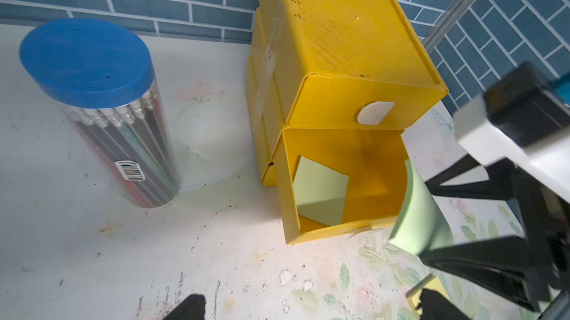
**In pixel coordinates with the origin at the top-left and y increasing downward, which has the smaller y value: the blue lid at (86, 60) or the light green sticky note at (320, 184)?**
the blue lid

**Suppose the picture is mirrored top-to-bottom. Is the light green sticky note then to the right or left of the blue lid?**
right

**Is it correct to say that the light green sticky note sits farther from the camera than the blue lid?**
yes

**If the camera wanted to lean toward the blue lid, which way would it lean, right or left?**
left

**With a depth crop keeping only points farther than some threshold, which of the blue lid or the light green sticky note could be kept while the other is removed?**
the light green sticky note

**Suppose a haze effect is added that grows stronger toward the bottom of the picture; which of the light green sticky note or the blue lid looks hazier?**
the light green sticky note

